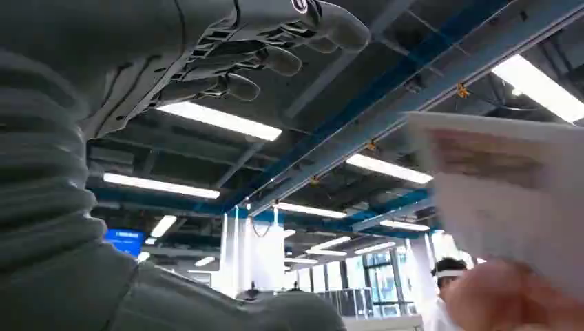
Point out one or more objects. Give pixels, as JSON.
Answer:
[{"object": "card", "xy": [512, 196]}]

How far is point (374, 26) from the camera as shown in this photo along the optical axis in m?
1.925
